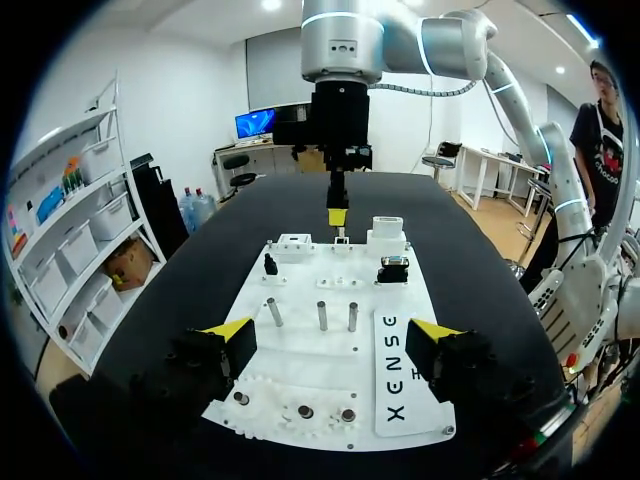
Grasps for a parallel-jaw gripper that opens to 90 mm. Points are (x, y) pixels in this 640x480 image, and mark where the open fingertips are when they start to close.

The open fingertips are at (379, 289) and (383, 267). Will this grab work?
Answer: Yes

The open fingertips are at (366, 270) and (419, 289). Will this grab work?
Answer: Yes

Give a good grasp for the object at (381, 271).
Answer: [[367, 266], [420, 291]]

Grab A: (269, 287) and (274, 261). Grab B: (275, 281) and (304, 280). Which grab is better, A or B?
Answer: A

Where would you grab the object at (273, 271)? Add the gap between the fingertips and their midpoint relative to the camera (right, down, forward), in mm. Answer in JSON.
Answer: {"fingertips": [[259, 274], [286, 272]], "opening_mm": 38, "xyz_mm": [-79, 40, 282]}

